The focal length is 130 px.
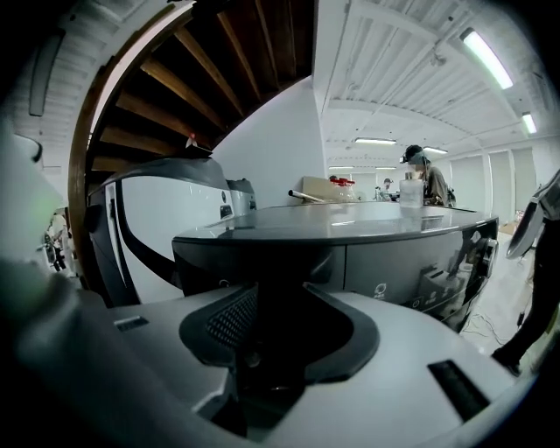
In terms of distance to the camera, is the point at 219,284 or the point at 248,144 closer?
the point at 219,284

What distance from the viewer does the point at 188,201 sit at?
13.69 inches

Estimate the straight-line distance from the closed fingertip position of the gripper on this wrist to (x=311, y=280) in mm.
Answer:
34

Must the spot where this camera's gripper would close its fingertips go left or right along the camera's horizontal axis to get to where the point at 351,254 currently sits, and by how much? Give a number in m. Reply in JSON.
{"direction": "right", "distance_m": 0.062}

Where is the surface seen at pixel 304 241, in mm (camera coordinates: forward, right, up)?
(98, 19, -16)

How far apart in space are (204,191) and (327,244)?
43.1 centimetres

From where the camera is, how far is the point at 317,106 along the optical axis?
1.313 m

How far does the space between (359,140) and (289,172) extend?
262.2cm

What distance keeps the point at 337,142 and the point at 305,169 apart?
2.979 m

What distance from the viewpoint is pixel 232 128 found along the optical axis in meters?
1.348

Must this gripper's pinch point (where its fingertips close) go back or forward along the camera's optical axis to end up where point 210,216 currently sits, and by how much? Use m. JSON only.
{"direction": "forward", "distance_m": 0.314}

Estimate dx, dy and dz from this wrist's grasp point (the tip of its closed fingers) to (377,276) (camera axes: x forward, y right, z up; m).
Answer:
(-0.016, 0.088, 0.007)

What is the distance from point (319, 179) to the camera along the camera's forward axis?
144.1cm

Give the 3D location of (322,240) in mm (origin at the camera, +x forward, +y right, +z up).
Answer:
(97, 32, -15)

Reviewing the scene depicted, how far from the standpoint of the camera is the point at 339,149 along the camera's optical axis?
381.7 cm

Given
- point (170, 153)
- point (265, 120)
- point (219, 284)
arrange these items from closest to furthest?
point (219, 284)
point (170, 153)
point (265, 120)

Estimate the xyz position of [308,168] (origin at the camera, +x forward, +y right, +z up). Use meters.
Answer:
(1.461, 0.335, 0.603)

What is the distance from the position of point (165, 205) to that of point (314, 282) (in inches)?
16.24

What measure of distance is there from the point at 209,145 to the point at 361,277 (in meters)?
1.827

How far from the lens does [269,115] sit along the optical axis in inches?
52.47

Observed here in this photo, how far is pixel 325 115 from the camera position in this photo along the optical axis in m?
2.095

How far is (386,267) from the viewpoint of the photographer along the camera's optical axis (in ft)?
0.290

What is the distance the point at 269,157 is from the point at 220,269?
5.100ft

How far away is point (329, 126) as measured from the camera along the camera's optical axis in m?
2.618

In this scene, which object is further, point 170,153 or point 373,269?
point 170,153

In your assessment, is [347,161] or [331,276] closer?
[331,276]

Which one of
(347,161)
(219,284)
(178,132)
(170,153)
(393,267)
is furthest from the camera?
(347,161)
